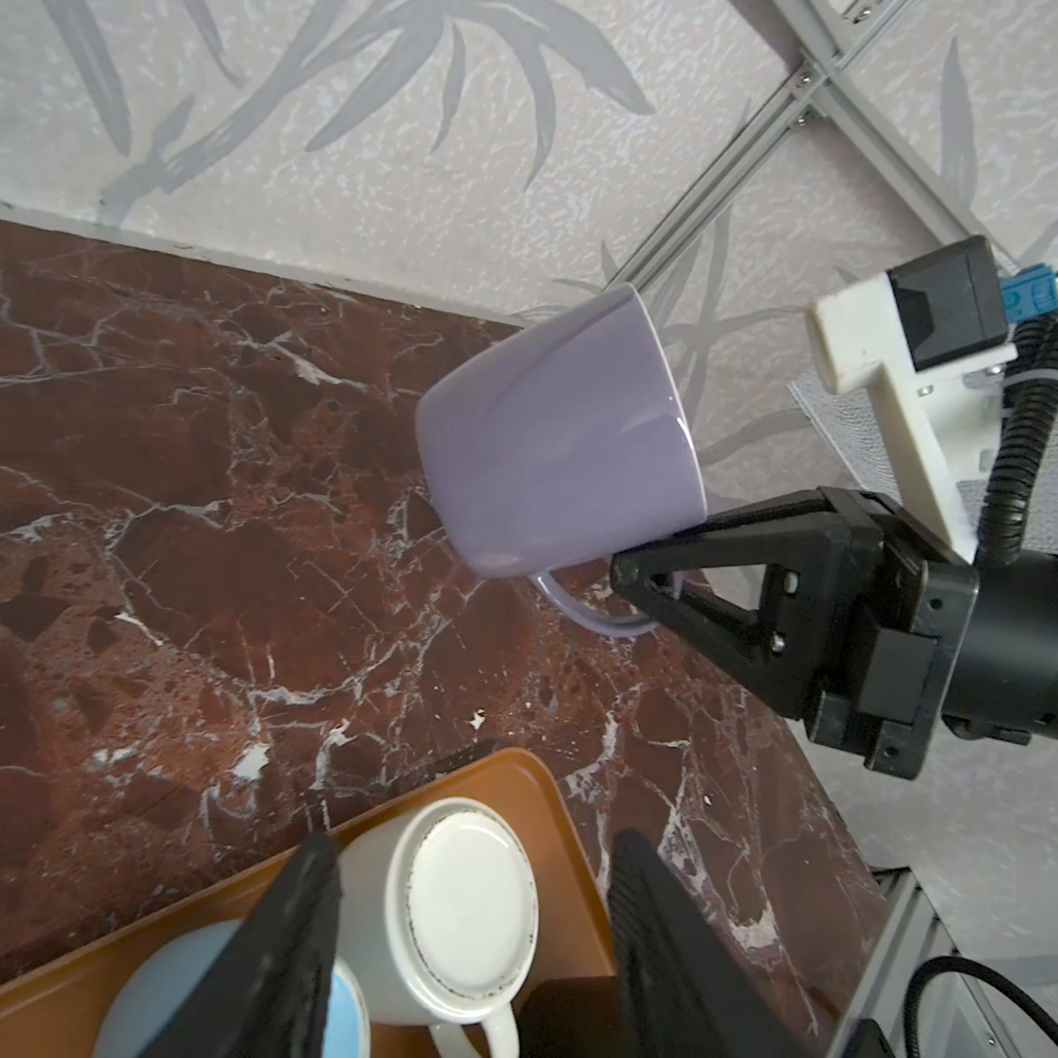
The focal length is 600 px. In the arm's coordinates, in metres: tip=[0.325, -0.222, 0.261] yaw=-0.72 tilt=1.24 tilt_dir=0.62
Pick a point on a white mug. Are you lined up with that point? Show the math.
White mug: at (439, 887)
Going straight down, the gripper lands at: (166, 987)
Offset right in the picture ~ 0.094 m
Offset up in the picture ~ 0.033 m
Picture right, in the arm's axes = (cos(yaw), sin(yaw)) = (cos(-0.72), sin(-0.72)) = (0.752, -0.659)
Picture up, in the arm's axes = (-sin(yaw), cos(yaw)) = (0.659, 0.752)
Move = offset right * picture right + offset up * picture up = 0.094 * (0.752, -0.659) + 0.033 * (0.659, 0.752) = (0.092, -0.037) m
Goal = tip + move = (0.325, -0.222) + (0.092, -0.037) = (0.417, -0.259) m
Distance to move = sqrt(0.092**2 + (-0.037)**2) = 0.099 m
Lined up (within 0.02 m)? 0.099 >= 0.02, so no
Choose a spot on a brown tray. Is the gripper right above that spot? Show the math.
Brown tray: at (40, 1016)
Going straight down, the gripper lands at: (166, 987)
Offset right in the picture ~ -0.036 m
Offset up in the picture ~ -0.008 m
Picture right, in the arm's axes = (cos(yaw), sin(yaw)) = (cos(-0.72), sin(-0.72)) = (0.752, -0.659)
Picture up, in the arm's axes = (-sin(yaw), cos(yaw)) = (0.659, 0.752)
Move = offset right * picture right + offset up * picture up = -0.036 * (0.752, -0.659) + (-0.008) * (0.659, 0.752) = (-0.032, 0.018) m
Goal = tip + move = (0.325, -0.222) + (-0.032, 0.018) = (0.293, -0.204) m
Distance to move = sqrt((-0.032)**2 + 0.018**2) = 0.037 m
Lined up (within 0.02 m)? 0.037 >= 0.02, so no
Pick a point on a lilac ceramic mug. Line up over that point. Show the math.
Lilac ceramic mug: at (557, 450)
Going straight down, the gripper lands at: (166, 987)
Offset right in the picture ~ 0.040 m
Offset up in the picture ~ 0.121 m
Picture right, in the arm's axes = (cos(yaw), sin(yaw)) = (cos(-0.72), sin(-0.72)) = (0.752, -0.659)
Picture up, in the arm's axes = (-sin(yaw), cos(yaw)) = (0.659, 0.752)
Move = offset right * picture right + offset up * picture up = 0.040 * (0.752, -0.659) + 0.121 * (0.659, 0.752) = (0.110, 0.065) m
Goal = tip + move = (0.325, -0.222) + (0.110, 0.065) = (0.435, -0.157) m
Distance to move = sqrt(0.110**2 + 0.065**2) = 0.128 m
Lined up before the move (within 0.02 m)? 0.128 >= 0.02, so no
